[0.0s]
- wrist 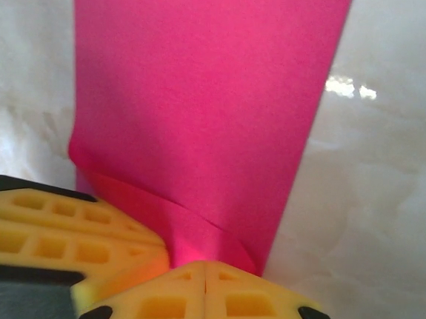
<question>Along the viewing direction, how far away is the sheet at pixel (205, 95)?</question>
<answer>About 8.5 cm</answer>
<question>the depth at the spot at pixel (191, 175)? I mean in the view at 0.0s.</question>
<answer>About 9.5 cm</answer>
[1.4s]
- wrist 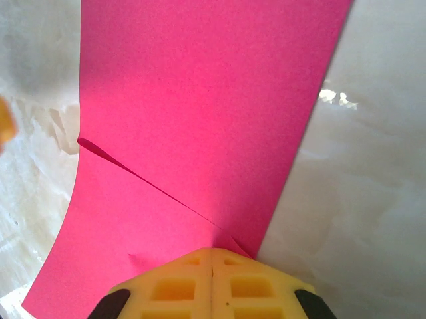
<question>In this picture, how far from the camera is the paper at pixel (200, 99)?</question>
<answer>About 8.0 cm</answer>
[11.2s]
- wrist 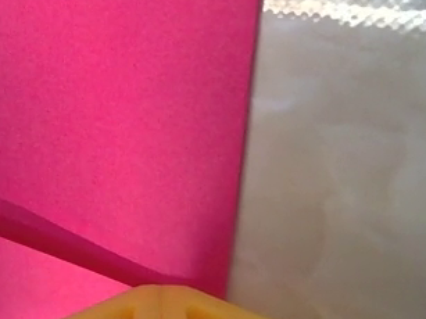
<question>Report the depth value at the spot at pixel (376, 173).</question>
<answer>About 8.2 cm</answer>
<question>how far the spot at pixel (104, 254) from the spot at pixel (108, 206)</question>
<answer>About 1.1 cm</answer>
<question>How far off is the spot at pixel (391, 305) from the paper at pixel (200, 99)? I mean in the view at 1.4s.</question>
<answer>About 7.4 cm</answer>
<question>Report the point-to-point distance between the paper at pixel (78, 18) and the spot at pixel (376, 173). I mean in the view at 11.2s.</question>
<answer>About 6.0 cm</answer>
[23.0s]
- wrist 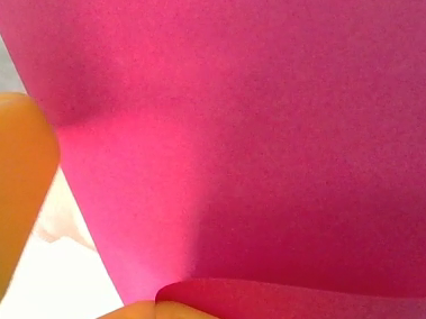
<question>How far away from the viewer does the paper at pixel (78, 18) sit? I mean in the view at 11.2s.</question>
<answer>About 10.1 cm</answer>
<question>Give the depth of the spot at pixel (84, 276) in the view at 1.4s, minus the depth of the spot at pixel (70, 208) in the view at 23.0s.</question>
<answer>2.9 cm</answer>
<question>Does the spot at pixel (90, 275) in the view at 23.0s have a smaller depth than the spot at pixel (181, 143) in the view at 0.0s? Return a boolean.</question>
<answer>False</answer>
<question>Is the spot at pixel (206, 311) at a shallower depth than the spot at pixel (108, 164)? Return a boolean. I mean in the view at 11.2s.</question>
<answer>True</answer>
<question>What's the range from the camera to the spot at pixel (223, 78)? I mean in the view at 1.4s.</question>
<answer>About 7.4 cm</answer>
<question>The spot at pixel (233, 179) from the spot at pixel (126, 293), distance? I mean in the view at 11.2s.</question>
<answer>About 2.5 cm</answer>
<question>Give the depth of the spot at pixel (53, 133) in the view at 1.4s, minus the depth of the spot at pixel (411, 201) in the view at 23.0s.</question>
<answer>6.5 cm</answer>
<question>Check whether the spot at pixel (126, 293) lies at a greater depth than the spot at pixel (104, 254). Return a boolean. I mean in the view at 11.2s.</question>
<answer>False</answer>
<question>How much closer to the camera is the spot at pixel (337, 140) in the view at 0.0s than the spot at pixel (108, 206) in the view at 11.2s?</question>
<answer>4.0 cm</answer>
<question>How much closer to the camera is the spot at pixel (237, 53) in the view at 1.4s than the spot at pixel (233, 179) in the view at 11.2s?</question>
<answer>2.4 cm</answer>
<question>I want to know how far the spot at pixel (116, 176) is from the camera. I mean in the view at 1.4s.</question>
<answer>About 11.2 cm</answer>
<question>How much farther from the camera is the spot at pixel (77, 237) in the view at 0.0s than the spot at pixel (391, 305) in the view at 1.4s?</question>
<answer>2.8 cm</answer>
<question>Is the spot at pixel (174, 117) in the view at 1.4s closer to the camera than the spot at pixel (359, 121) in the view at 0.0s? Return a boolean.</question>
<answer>False</answer>
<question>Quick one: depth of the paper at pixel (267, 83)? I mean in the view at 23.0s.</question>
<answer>About 7.4 cm</answer>
